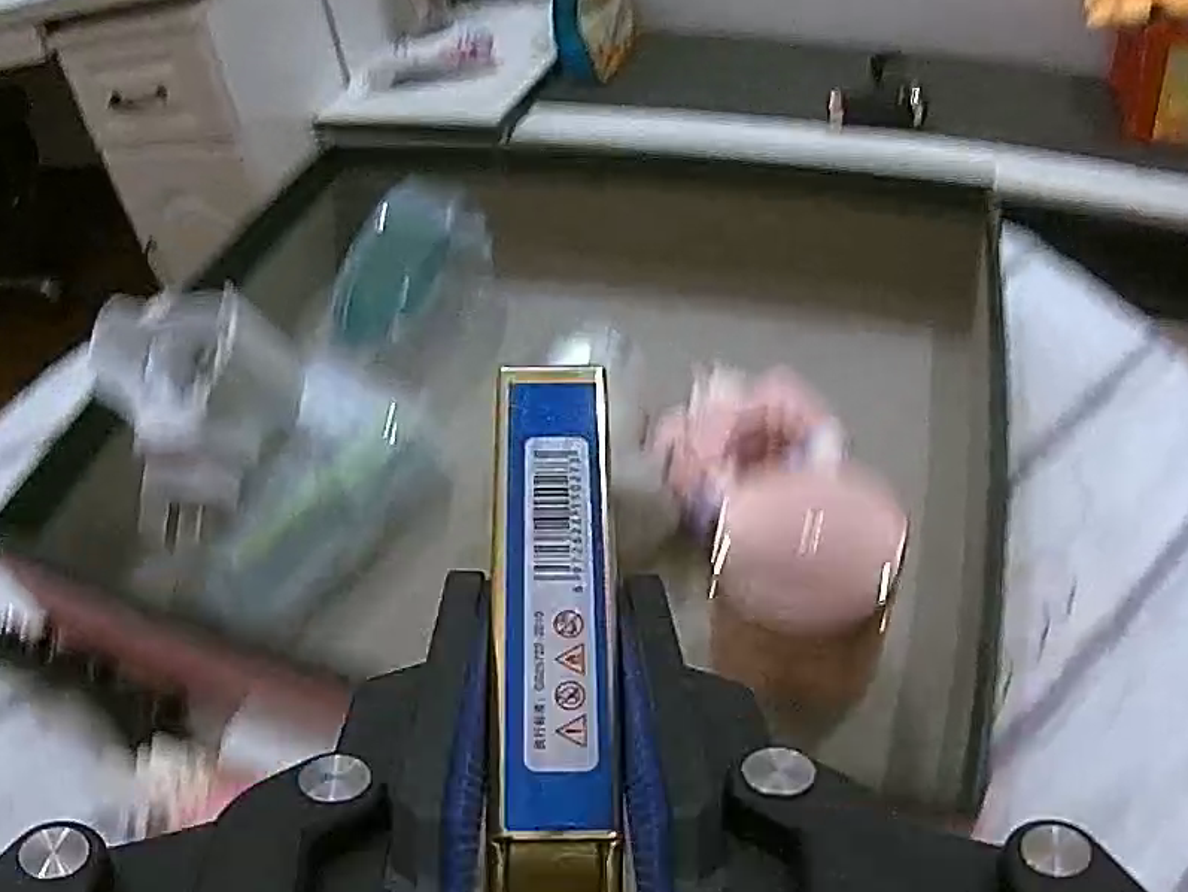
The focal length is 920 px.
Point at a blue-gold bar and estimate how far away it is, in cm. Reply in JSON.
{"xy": [550, 889], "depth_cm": 9.0}
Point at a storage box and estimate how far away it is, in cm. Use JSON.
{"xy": [1179, 88], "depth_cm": 90.2}
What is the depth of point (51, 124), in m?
2.13
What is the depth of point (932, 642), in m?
0.23
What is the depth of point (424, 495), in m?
0.30
